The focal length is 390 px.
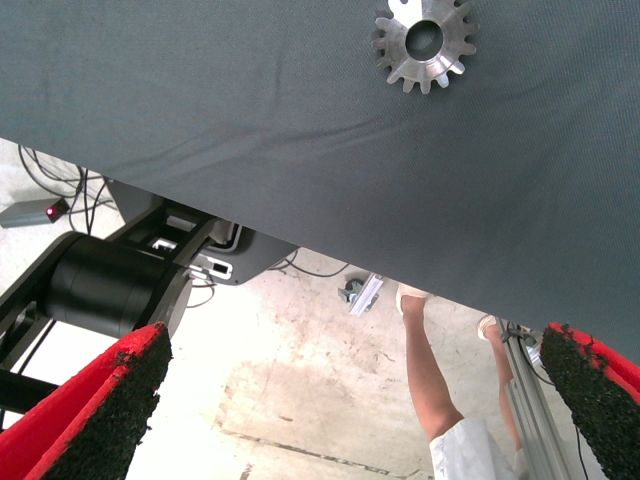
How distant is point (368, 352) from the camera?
181.5 centimetres

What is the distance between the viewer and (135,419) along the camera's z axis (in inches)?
3.15

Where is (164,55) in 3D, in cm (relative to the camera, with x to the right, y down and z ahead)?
(-8.0, -9.6, 19.2)

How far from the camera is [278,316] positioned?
1732mm

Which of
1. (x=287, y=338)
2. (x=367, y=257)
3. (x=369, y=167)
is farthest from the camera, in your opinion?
(x=287, y=338)

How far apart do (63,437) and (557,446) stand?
3.433 ft

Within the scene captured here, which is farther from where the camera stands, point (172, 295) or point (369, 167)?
point (172, 295)

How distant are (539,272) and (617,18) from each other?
0.467 ft

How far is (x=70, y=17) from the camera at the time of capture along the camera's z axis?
0.612ft

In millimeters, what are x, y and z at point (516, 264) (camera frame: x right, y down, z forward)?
(124, 11, 245)

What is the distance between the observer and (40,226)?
1523mm

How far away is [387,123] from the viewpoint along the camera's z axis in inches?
7.90

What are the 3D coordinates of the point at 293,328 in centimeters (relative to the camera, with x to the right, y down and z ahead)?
(-13.6, 37.3, 176.8)

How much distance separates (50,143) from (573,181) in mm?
303

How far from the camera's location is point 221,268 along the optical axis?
3.513 feet

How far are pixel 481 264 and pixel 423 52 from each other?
0.14 meters

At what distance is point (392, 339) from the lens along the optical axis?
1742mm

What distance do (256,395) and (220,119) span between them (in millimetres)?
2157

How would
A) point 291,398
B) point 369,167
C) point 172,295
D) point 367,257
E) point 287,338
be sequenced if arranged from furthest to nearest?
point 291,398
point 287,338
point 172,295
point 367,257
point 369,167

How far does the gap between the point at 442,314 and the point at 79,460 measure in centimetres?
165.3

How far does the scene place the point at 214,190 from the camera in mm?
235

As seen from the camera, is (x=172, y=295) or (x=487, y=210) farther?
(x=172, y=295)

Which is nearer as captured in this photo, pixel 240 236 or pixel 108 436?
pixel 108 436
